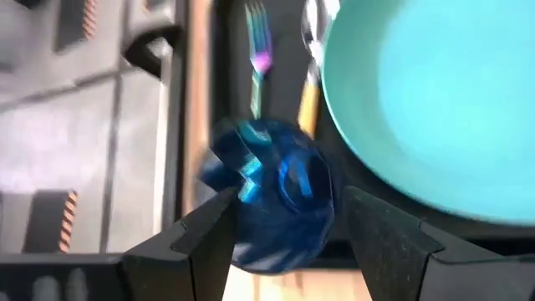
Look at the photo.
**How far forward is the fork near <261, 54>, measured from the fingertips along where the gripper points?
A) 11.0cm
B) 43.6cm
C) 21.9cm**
C)

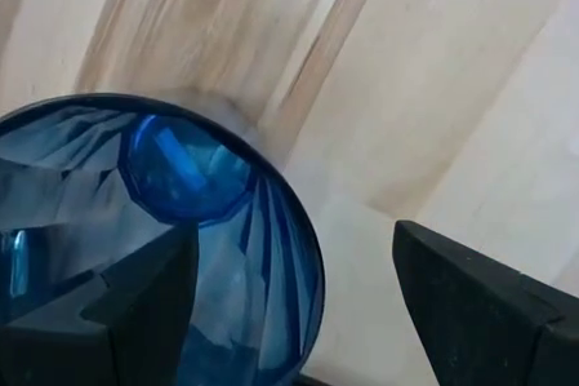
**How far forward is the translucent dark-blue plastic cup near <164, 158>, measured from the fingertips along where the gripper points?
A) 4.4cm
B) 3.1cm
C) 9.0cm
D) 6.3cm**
C)

